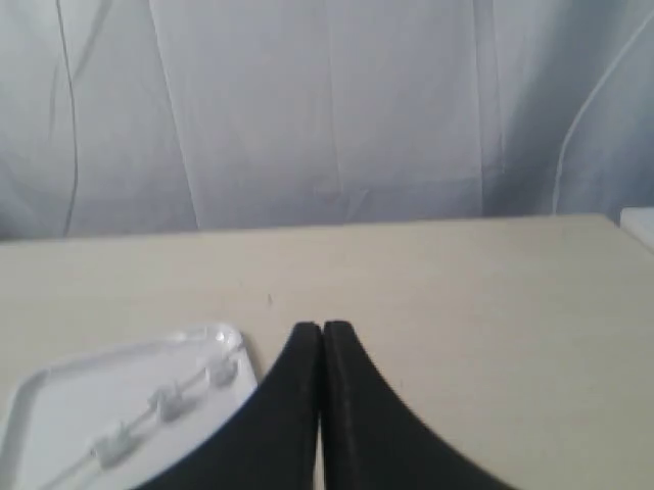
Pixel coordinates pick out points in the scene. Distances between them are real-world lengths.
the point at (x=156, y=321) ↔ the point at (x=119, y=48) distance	16.7 inches
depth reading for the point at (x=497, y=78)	28.3 inches
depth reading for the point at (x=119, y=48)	28.9 inches
